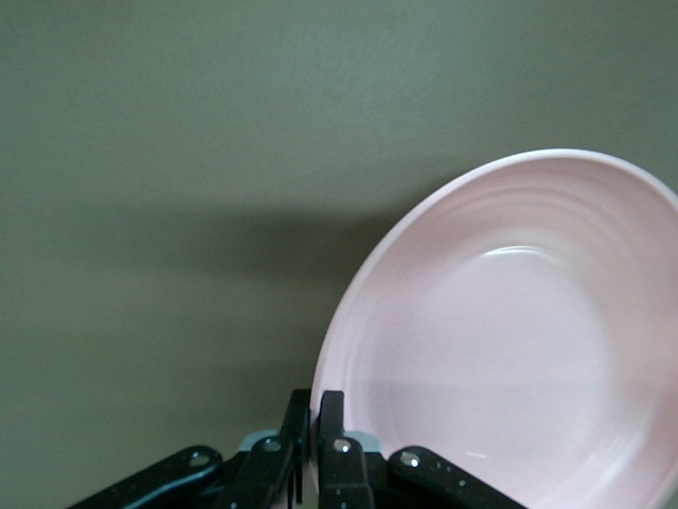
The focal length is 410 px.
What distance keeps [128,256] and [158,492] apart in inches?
4.76

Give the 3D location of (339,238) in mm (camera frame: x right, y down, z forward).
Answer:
(-1, -9, 187)

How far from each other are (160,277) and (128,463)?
10.5 cm

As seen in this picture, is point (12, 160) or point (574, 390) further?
point (574, 390)

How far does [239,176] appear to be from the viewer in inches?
7.11

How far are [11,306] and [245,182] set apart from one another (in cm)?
12.9

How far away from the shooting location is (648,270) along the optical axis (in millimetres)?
183

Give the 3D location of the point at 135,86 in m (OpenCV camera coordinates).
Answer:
(-0.088, -0.073, 0.172)

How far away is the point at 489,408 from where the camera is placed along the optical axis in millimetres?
199

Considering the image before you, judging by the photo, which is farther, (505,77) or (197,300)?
(197,300)

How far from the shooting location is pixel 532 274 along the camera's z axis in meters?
0.19

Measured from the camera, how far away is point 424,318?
0.19 m

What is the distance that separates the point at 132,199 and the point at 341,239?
9.5 centimetres

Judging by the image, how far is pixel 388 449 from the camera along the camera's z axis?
185mm

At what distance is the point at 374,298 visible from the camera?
0.17 meters

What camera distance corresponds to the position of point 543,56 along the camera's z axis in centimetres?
17.0

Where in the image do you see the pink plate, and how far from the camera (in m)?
(510, 340), 0.193 m
